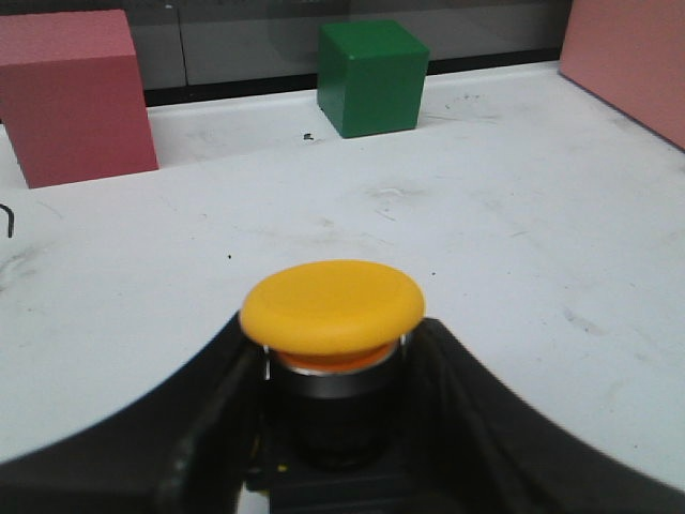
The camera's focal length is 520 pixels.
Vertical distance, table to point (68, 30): 6.0 centimetres
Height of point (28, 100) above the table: 4.4 centimetres
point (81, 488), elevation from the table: 9.7 centimetres
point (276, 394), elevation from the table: 6.3 centimetres
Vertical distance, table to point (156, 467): 9.3 centimetres
